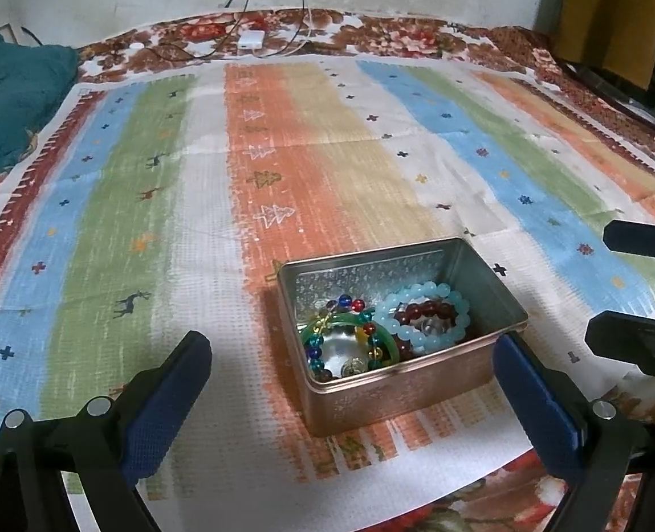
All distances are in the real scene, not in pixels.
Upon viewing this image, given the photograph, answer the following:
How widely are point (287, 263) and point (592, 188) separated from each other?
532mm

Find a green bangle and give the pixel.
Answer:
(391, 347)

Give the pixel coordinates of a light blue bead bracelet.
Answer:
(449,295)

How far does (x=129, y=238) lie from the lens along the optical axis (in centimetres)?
32.2

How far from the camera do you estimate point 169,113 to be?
20.74 inches

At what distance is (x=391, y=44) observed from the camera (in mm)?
875

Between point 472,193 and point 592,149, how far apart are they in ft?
1.497

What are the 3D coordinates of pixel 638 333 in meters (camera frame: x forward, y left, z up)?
(0.080, -0.101, -0.025)

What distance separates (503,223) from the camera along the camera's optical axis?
0.363 metres

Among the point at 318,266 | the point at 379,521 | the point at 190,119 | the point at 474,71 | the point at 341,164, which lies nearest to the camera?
the point at 379,521

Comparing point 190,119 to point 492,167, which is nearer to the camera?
point 492,167

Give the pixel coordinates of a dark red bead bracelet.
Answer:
(420, 310)

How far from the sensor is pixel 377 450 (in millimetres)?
200

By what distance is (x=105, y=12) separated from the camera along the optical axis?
73.7 centimetres

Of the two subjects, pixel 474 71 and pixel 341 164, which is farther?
pixel 474 71

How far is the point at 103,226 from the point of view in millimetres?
331

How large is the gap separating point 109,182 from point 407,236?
37.8cm

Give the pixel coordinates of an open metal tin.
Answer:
(403, 387)

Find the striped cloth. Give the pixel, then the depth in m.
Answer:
(255, 182), 0.399 m

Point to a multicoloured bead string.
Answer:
(346, 302)

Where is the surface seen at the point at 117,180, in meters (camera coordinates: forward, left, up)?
(0.390, 0.277, 0.105)

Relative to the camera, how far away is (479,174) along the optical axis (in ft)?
1.449

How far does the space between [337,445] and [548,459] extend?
16.1cm
